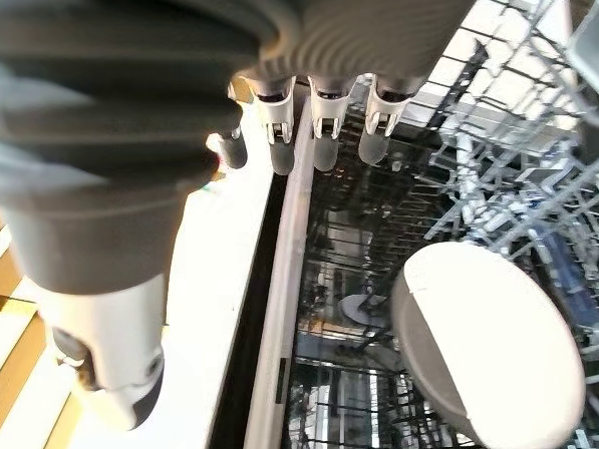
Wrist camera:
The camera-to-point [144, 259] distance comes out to 6.0 cm.
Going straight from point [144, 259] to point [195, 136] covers 2.5 cm.
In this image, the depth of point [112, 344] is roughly 6.4 cm.
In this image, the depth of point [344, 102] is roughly 15.3 cm.
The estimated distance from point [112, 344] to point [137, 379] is 1.4 cm.
